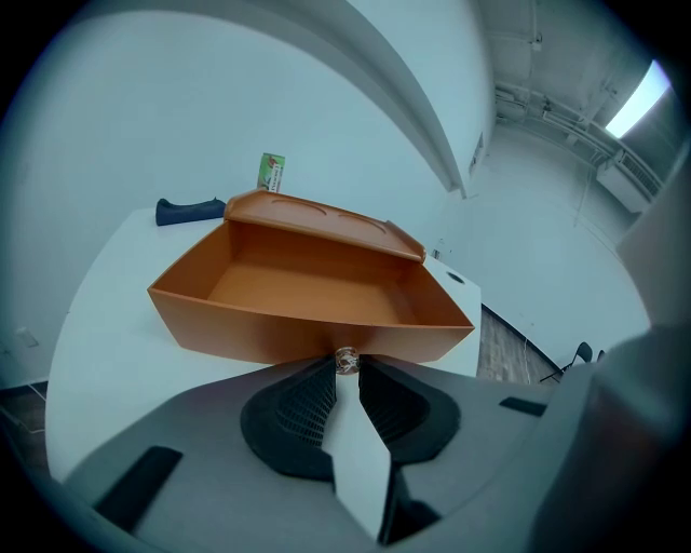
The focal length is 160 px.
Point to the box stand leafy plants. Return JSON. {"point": null}
